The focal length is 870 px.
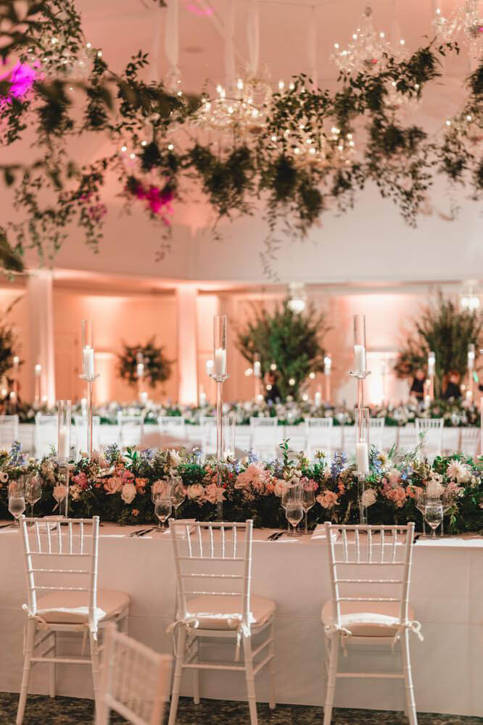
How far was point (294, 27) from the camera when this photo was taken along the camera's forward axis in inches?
384

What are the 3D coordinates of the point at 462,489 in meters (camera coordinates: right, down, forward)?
(1.13, 0.65, 4.46)

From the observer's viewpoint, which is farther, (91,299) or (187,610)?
(91,299)

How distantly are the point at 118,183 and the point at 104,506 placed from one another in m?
9.52

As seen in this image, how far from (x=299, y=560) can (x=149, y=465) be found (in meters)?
1.19

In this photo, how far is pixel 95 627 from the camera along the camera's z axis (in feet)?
12.8

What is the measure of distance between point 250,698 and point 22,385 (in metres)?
11.8

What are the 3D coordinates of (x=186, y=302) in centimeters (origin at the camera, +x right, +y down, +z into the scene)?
(-94, -102, 1480)

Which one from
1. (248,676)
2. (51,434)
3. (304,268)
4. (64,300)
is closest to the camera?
(248,676)

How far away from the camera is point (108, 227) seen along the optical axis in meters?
13.3

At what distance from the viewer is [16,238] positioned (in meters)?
10.9

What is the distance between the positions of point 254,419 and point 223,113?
330 centimetres

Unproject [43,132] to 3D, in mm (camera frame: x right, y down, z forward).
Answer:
(-2223, -2590, 9781)

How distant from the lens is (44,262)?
1206 centimetres

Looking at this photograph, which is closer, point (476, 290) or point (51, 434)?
point (51, 434)

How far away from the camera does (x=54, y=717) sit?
4.11m

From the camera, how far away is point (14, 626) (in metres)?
4.55

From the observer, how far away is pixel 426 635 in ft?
13.6

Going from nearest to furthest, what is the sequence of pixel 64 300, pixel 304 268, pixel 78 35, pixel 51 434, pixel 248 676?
pixel 248 676 → pixel 78 35 → pixel 51 434 → pixel 304 268 → pixel 64 300

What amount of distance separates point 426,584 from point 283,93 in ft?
22.9

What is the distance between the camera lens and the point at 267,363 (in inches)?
524

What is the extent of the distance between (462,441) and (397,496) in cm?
500

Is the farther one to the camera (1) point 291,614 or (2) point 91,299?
(2) point 91,299
